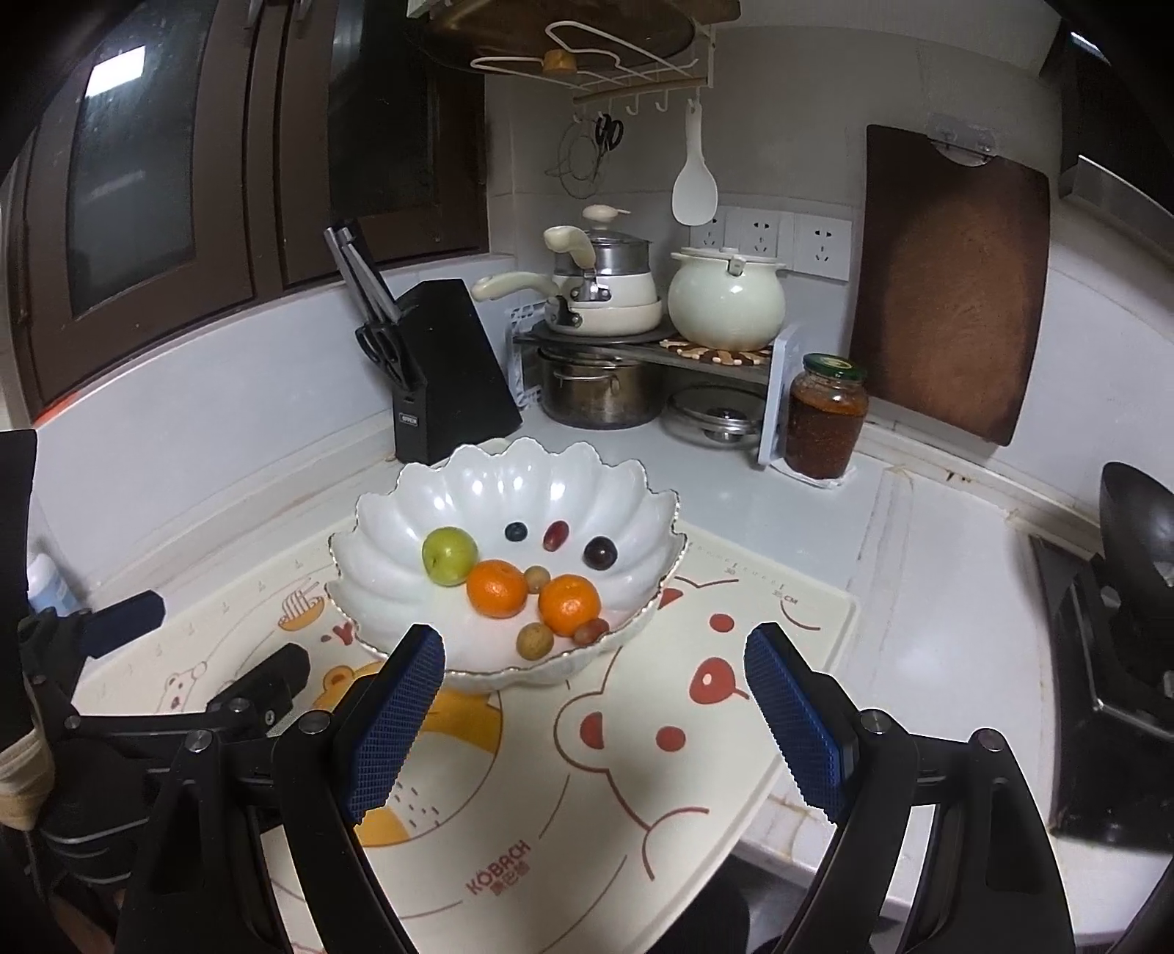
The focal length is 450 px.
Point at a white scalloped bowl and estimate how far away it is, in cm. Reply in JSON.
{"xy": [478, 492], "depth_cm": 44.7}
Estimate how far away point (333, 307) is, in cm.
46.3
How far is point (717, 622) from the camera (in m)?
0.347
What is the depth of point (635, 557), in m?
0.381
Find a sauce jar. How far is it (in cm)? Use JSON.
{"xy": [829, 398], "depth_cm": 47.3}
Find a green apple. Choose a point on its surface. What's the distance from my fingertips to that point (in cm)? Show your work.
Where the fingertips would meet: at (597, 629), depth ≈ 12.9 cm
Green apple: at (450, 551), depth ≈ 35.3 cm
Ahead = object depth − fingertip depth = 35.3 − 12.9 = 22.4 cm
Right of the fingertips ≈ -11.7 cm
Down from the fingertips ≈ 0.1 cm
Distance = √(ahead² + right² + down²) = √(22.4² + (-11.7)² + 0.1²) = 25.3 cm
